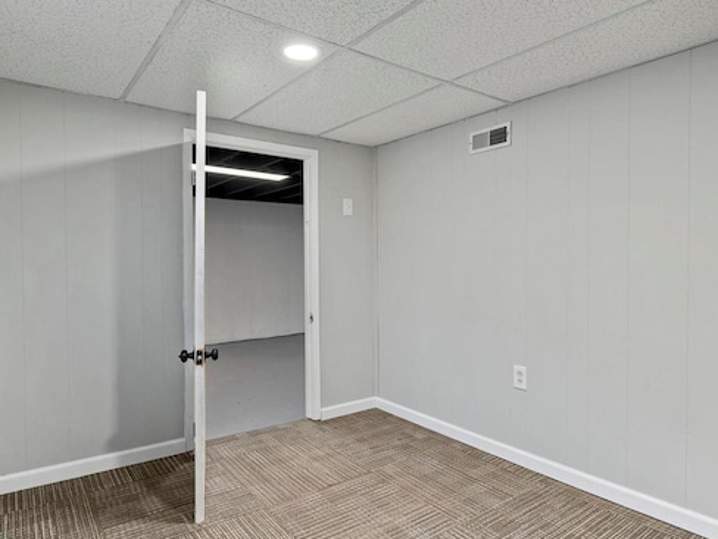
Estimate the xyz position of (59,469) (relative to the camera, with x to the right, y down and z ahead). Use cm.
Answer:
(-184, 122, 293)

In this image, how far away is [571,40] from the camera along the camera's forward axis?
2215 mm

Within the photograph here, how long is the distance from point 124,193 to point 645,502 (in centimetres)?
360

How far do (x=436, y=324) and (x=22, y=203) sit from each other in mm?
2909

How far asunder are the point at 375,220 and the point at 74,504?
3004 millimetres

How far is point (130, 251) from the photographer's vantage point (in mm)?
3199

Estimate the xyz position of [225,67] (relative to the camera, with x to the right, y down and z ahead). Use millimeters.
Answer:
(-717, -1092, 2549)

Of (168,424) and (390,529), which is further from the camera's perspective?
(168,424)

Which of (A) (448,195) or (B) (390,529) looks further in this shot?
(A) (448,195)

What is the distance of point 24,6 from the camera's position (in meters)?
1.93

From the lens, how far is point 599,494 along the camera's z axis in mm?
2683

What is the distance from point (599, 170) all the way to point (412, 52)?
4.16ft

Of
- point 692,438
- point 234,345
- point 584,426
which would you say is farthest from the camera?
point 234,345

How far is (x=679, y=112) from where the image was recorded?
7.73ft

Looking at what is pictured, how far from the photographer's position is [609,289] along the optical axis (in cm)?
265

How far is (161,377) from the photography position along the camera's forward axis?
10.9 feet

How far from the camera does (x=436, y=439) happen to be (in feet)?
11.7

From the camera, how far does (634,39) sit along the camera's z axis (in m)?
2.20

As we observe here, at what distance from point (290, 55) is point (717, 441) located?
2.81m

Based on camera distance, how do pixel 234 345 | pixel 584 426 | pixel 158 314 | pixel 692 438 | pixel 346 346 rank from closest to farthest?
pixel 692 438
pixel 584 426
pixel 158 314
pixel 346 346
pixel 234 345

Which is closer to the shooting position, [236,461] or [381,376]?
[236,461]

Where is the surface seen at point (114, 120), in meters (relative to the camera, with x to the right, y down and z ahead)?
(-1.62, -0.99, 3.13)

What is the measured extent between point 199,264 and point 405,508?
5.61ft
